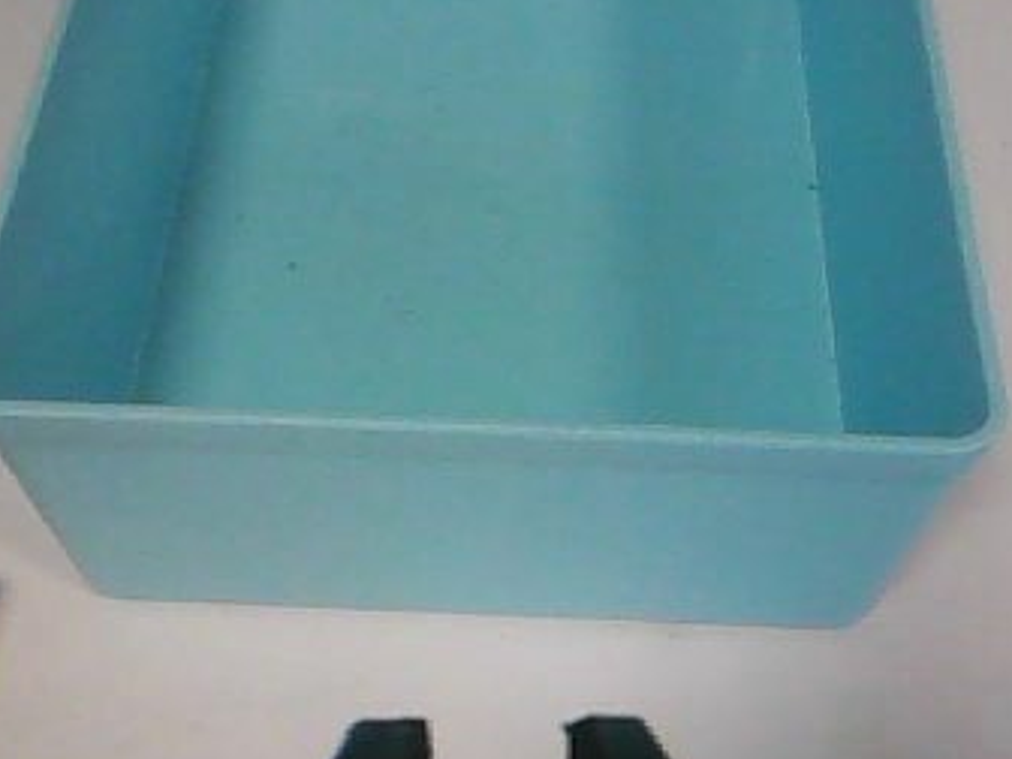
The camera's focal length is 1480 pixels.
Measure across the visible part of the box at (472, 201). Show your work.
Physical span ≈ 23.3 cm
Edge pixels: (7, 201), (962, 201)
Apparent span = 962 − 7 = 955 px
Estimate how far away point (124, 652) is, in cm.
40.5
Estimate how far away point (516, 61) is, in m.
0.53
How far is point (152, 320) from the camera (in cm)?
46.4
